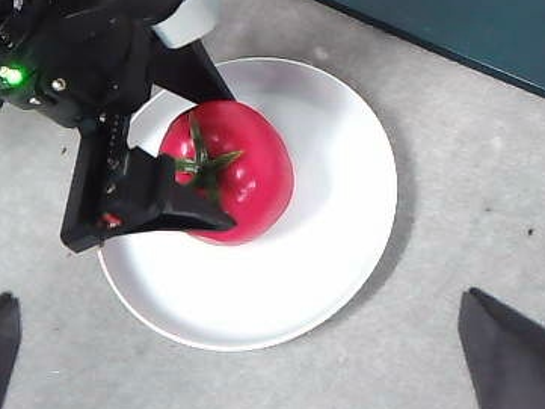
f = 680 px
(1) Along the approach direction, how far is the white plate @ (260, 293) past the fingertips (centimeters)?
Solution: Close to 22.8 centimeters.
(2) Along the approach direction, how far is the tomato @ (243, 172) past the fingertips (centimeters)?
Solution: Close to 22.9 centimeters.
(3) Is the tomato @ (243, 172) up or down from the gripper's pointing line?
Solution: It's down.
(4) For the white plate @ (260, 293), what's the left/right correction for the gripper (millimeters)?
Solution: It comes to 11 millimeters right.
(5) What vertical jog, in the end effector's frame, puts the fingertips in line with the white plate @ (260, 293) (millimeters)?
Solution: Move the gripper 145 millimeters down.
